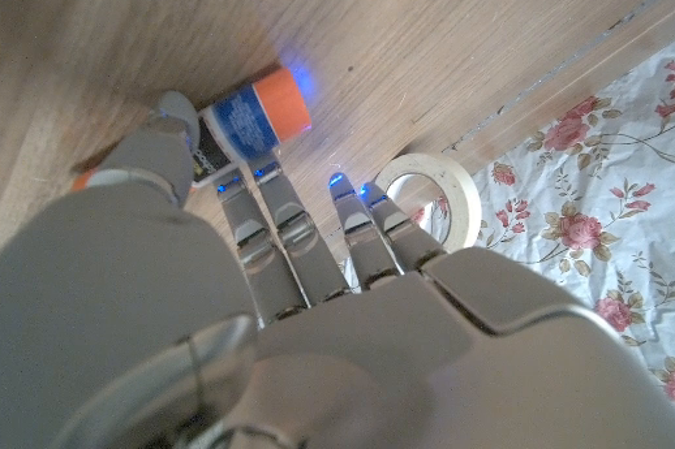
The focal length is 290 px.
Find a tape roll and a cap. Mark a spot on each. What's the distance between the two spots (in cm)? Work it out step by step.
Tape roll: pixel (434, 167), depth ~ 26.8 cm
Cap: pixel (278, 91), depth ~ 11.8 cm
Difference in the image plane ~ 11.8 cm
Depth difference = 26.8 - 11.8 = 15.0 cm
Straight-line distance = sqrt(difference in the image plane**2 + depth difference**2) = sqrt(11.8**2 + 15.0**2) = 19.1 cm
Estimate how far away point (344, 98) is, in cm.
17.8
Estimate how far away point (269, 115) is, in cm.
11.9
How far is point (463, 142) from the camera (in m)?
0.367
